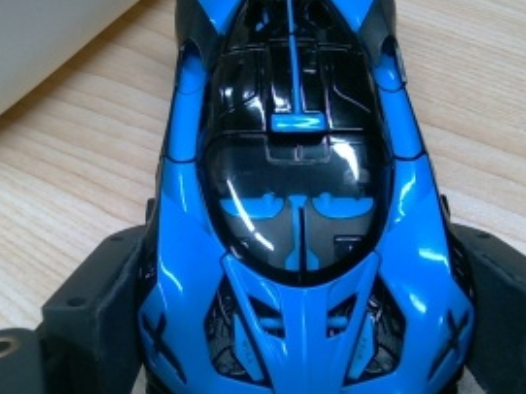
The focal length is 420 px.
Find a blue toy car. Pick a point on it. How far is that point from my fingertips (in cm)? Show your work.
Where the fingertips would meet: at (290, 245), depth ~ 11.2 cm
Blue toy car: at (305, 317), depth ~ 6.8 cm
Forward = object depth - fingertip depth = 6.8 - 11.2 = -4.4 cm
Right of the fingertips ~ -0.1 cm
Down from the fingertips ~ 0.9 cm
Distance = sqrt(forward**2 + right**2 + down**2) = sqrt((-4.4)**2 + (-0.1)**2 + 0.9**2) = 4.5 cm
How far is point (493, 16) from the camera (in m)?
0.165
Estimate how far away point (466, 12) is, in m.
0.167
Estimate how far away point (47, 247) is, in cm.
11.5
